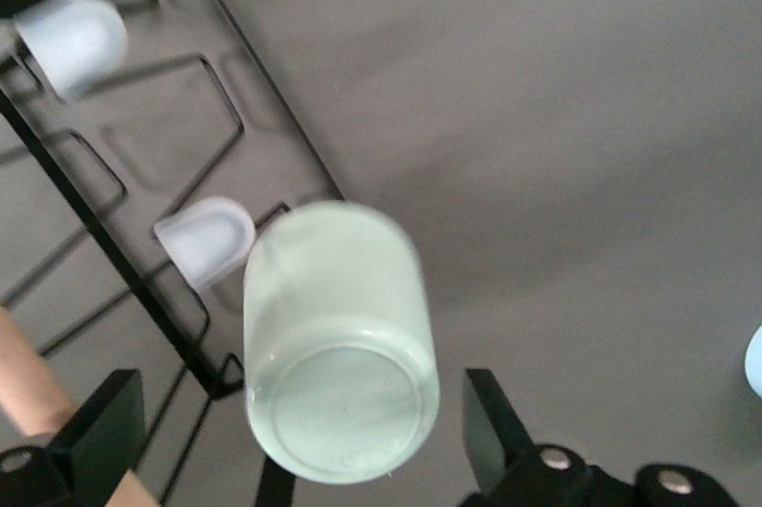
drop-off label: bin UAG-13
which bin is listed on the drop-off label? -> the label says bin UAG-13.
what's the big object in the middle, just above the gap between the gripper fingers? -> it's a pale green cup with its base facing the camera.
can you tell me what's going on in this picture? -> a robot gripper is reaching toward a pale green cup on a black wire rack with white end caps, all over a plain grey surface.
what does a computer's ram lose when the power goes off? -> the data stored in it
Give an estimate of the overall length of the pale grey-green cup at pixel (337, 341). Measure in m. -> ~0.094 metres.
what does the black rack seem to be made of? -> coated metal wire
